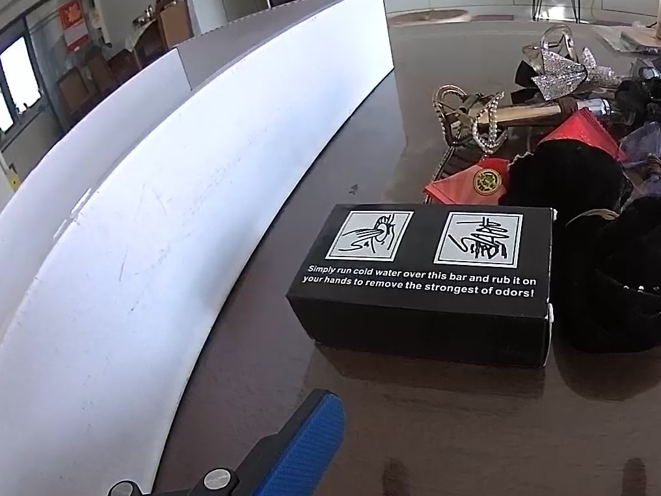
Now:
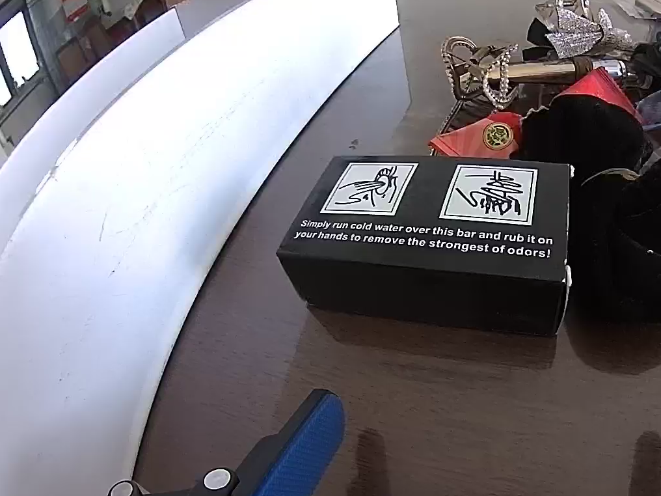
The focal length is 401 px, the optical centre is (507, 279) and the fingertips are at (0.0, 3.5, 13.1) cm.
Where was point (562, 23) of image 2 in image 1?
[547, 65]
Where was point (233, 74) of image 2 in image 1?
[238, 123]
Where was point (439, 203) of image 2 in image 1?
[433, 249]
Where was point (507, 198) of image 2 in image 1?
[494, 243]
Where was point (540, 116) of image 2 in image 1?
[526, 161]
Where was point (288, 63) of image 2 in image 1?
[289, 110]
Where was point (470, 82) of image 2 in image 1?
[461, 129]
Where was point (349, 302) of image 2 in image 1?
[352, 340]
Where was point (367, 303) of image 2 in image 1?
[370, 341]
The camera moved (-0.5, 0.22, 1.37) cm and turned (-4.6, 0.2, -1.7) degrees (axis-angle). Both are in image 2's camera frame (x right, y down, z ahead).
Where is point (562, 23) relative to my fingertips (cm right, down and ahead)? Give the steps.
In image 1: (547, 65)
Lens distortion: too large to triangulate
Estimated depth ≈ 22.9 cm
Right of the camera ≈ 3.7 cm
Down from the camera ≈ -17.3 cm
Offset = (right, down, depth) - fingertips = (3.7, -17.3, 22.9) - (0.0, 3.5, 13.1) = (3.7, -20.8, 9.8) cm
Between the fingers? no
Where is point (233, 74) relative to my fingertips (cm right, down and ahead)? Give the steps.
In image 1: (238, 123)
Lens distortion: too large to triangulate
Estimated depth ≈ 15.2 cm
Right of the camera ≈ -14.3 cm
Down from the camera ≈ -10.7 cm
Offset = (right, down, depth) - fingertips = (-14.3, -10.7, 15.2) - (0.0, 3.5, 13.1) = (-14.3, -14.2, 2.1) cm
Between the fingers? no
